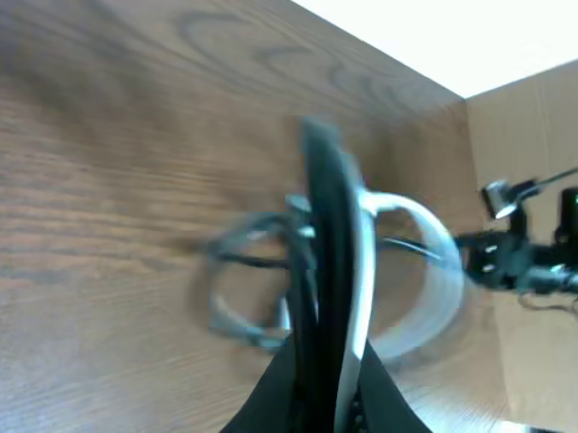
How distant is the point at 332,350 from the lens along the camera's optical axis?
7.3cm

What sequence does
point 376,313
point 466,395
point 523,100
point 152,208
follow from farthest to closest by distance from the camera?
point 523,100, point 466,395, point 376,313, point 152,208

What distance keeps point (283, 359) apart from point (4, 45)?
13.60 inches

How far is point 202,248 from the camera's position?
39.7cm

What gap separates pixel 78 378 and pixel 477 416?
78.4 centimetres

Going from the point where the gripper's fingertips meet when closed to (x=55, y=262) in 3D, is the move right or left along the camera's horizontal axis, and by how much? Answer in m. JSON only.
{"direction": "left", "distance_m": 0.182}

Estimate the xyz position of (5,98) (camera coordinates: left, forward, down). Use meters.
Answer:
(0.205, 0.303, -0.086)

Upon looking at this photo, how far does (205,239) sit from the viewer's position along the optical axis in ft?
1.313

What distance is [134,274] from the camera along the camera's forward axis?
34.8 cm

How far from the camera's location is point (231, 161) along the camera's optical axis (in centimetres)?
43.6

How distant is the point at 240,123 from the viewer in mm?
452

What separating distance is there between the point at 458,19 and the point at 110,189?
60.6cm

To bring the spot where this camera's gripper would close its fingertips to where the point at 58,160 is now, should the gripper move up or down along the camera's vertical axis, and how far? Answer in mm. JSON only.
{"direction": "up", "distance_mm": 77}

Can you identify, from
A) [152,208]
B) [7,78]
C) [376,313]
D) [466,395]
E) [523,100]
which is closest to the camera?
[7,78]

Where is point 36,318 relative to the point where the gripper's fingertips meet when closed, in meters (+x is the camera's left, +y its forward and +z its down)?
(0.189, 0.202, 0.039)

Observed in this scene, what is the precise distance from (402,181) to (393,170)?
34mm

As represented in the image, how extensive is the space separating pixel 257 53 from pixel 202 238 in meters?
0.243

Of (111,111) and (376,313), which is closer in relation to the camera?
(111,111)

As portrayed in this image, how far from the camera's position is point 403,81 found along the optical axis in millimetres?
750

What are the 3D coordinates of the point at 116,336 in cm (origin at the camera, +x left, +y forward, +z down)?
(14.0, 33.1, 9.8)

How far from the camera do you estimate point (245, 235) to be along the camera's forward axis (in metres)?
0.434

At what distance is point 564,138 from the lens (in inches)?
31.68

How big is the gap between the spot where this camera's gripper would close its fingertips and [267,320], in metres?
0.357

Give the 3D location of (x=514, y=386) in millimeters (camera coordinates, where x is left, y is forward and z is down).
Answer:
(-551, 899, 417)

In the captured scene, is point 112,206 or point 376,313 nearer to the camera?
point 112,206

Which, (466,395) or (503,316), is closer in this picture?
(466,395)

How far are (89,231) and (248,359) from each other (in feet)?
0.659
